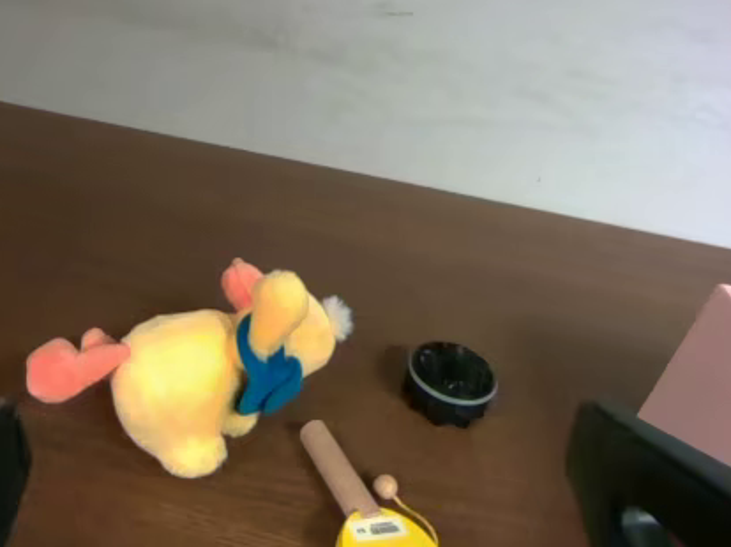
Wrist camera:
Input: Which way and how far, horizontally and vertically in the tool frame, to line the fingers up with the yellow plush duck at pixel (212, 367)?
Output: 4.1 cm to the left, 10.2 cm down.
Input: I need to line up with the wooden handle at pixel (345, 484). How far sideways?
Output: 2.1 cm to the right.
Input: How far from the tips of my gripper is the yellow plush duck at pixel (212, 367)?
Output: About 17.9 cm.
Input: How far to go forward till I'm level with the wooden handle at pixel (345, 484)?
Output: About 12.1 cm.
